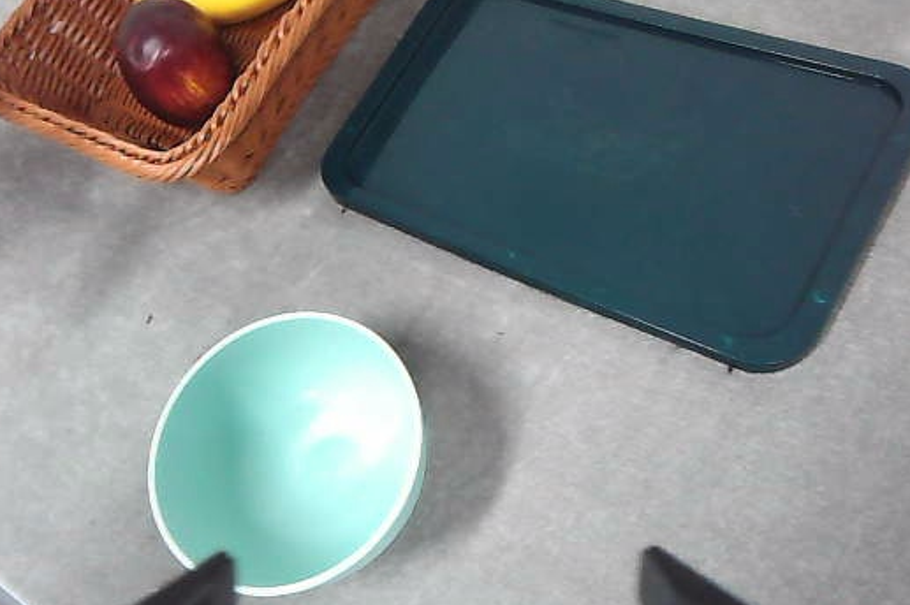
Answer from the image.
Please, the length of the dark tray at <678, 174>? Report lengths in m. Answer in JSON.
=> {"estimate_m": 0.270}
